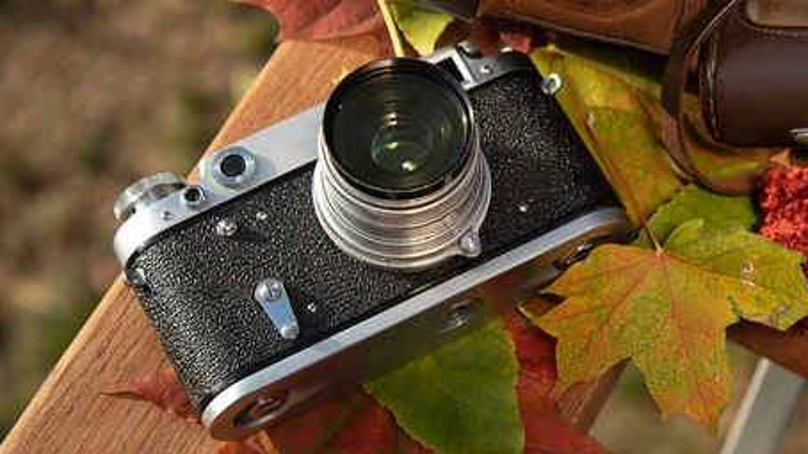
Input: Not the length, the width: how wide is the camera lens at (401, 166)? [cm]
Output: Best guess: 4.8 cm.
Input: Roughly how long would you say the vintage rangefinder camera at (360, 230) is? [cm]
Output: I'd say 13.3 cm.
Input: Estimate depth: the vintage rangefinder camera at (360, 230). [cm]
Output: Estimated at 50.5 cm.
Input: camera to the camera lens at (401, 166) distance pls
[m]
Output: Roughly 0.516 m from the viewpoint.
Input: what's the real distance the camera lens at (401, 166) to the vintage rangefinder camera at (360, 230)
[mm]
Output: I'd say 24 mm.
